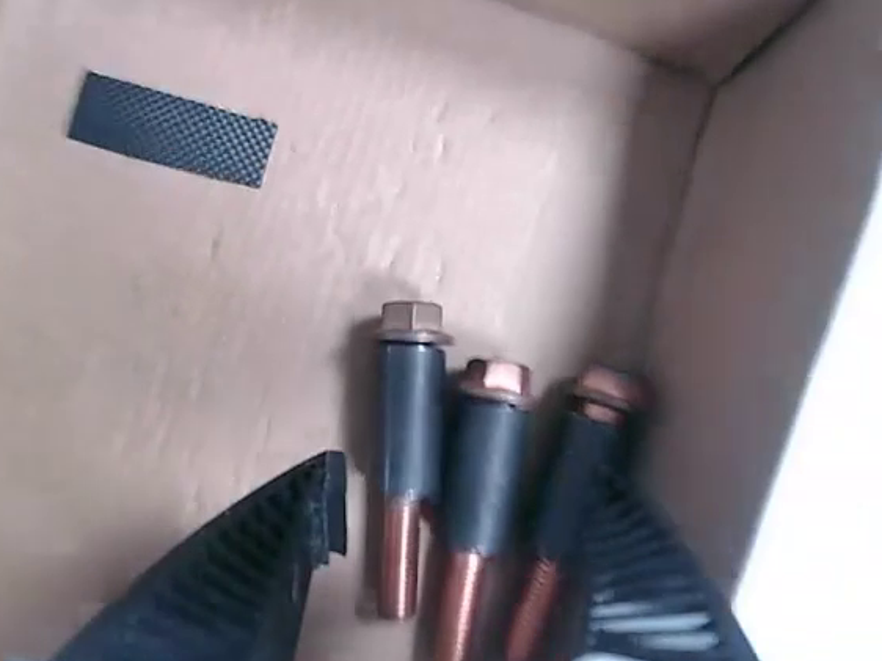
Q1. Planning a pinch grasp on the flat black strip at pixel x=171, y=129: how wide is it, in cm?
A1. 1.7 centimeters

Q2. How big is the flat black strip at pixel x=171, y=129 along its longest side, in cm?
A2. 4.9 centimeters

Q3. How far apart, point to point, are the cardboard box at pixel x=113, y=377 and the flat black strip at pixel x=171, y=129, in cm?
A3. 6.3 centimeters

